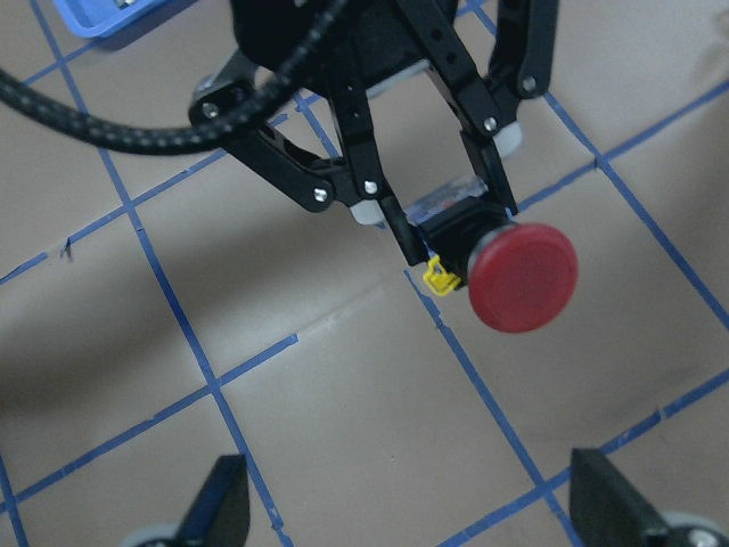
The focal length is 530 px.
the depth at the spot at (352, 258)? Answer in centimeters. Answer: 57.4 cm
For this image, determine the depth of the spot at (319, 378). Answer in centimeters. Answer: 54.6 cm
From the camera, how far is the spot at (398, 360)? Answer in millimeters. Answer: 541 mm
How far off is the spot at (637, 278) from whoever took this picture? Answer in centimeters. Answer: 53.3 cm
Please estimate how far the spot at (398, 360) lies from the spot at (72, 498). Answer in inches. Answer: 14.4 in
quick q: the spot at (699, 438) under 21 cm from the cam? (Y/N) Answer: N
